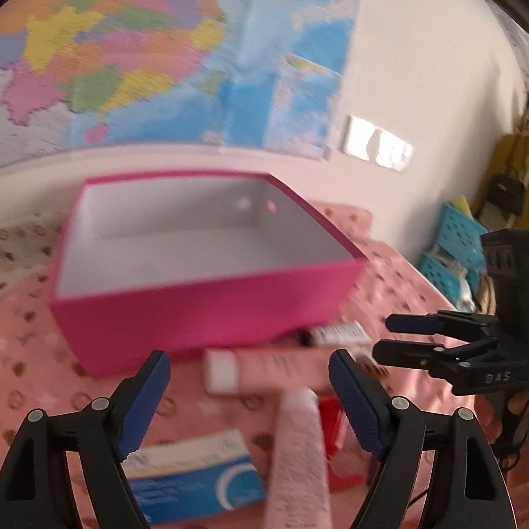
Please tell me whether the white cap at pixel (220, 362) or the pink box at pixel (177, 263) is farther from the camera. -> the pink box
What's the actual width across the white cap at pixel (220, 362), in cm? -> about 2.8 centimetres
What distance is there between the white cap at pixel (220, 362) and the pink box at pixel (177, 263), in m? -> about 0.177 metres
